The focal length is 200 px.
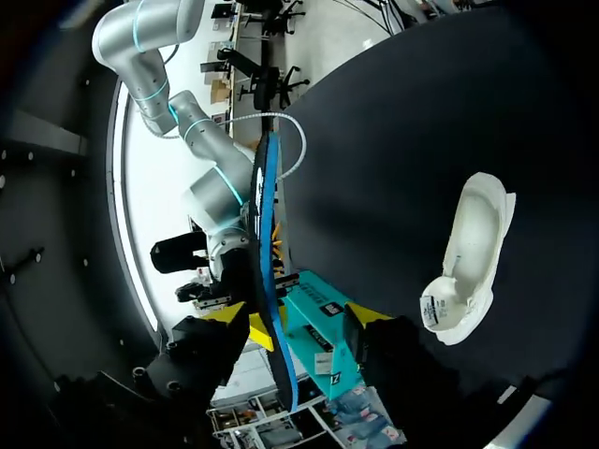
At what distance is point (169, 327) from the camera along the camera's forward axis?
289.7 centimetres

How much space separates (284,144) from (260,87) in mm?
1642

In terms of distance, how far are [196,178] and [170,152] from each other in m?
0.611

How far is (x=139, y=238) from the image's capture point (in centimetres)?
246.0

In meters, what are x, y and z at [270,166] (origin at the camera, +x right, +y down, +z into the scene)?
(-0.012, -0.028, 0.085)

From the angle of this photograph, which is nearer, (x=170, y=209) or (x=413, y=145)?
(x=413, y=145)

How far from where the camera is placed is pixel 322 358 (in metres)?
0.629

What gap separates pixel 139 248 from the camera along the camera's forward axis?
248.3cm

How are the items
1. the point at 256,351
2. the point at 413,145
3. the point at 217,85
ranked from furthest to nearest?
the point at 256,351
the point at 217,85
the point at 413,145

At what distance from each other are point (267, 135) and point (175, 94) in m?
3.567

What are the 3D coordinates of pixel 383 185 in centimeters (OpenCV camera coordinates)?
(18.7, -9.6, 39.6)

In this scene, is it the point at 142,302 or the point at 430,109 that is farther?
the point at 142,302

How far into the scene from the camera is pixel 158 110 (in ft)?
1.083

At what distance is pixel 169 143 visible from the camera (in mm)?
2377

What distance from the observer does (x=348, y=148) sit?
0.468 meters

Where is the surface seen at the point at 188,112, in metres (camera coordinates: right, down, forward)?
(-0.273, -0.293, 0.377)

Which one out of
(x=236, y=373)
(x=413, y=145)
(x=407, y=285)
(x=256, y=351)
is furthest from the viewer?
(x=256, y=351)

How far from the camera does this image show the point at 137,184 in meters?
2.288

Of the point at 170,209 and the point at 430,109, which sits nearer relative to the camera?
the point at 430,109

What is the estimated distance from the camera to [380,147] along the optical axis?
0.377m

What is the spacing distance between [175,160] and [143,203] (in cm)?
85.3

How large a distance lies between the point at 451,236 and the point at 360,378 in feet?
1.800

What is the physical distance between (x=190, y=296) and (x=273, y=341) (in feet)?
8.876
